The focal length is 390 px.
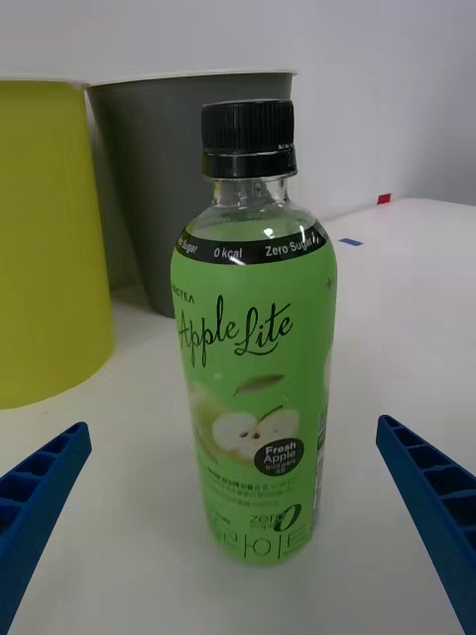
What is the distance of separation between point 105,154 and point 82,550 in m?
0.34

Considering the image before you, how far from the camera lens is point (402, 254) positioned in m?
0.56

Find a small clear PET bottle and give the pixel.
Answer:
(254, 376)

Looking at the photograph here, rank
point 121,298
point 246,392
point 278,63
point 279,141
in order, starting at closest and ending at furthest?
point 279,141 → point 246,392 → point 121,298 → point 278,63

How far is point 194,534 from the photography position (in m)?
0.21

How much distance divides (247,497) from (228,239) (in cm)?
11.4

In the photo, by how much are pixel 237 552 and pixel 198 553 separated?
0.94 inches

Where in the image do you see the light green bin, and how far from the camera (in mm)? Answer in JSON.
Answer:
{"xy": [46, 238], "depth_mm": 277}

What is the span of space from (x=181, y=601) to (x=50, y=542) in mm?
85

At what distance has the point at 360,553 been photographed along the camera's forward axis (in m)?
0.20

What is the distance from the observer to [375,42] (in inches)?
24.68

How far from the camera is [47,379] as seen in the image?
320 mm

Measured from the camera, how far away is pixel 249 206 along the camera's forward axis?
0.12 meters

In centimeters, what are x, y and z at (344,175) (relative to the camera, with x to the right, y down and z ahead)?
(19.7, -26.3, 70.6)

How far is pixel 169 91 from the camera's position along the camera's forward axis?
0.980 feet

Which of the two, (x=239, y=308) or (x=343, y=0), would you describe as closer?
(x=239, y=308)

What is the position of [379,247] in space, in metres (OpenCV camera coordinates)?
(0.216, -0.109, 0.587)

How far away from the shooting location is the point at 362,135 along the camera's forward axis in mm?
694

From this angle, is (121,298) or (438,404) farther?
(121,298)

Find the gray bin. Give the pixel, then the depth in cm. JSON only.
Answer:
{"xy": [158, 189], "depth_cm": 35.1}
